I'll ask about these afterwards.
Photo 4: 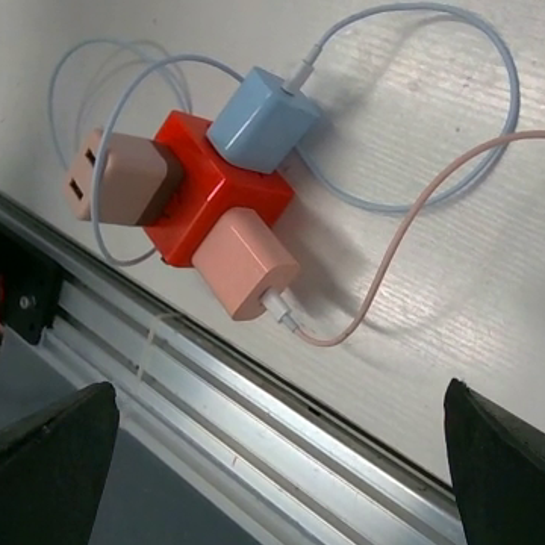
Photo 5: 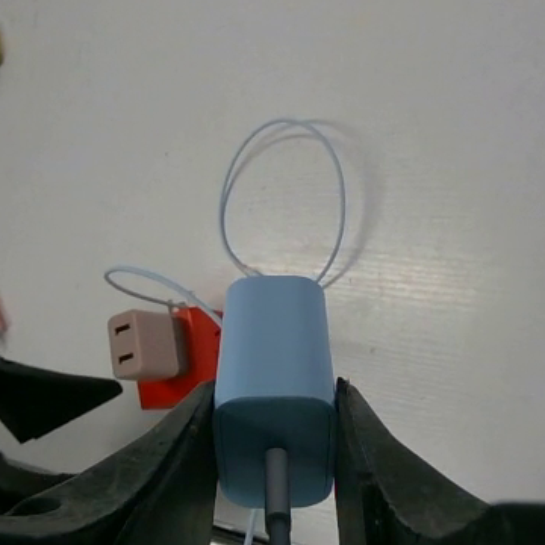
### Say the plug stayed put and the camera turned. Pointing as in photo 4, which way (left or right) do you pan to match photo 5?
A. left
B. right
B. right

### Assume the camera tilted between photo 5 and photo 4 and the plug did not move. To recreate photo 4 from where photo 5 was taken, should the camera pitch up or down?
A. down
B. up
A. down

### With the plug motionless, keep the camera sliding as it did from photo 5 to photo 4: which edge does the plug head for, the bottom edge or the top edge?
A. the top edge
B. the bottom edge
A. the top edge

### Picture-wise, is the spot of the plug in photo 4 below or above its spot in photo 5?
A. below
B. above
B. above

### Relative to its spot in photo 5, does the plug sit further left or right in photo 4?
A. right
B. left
A. right

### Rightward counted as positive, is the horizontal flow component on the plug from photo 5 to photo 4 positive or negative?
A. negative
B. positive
B. positive

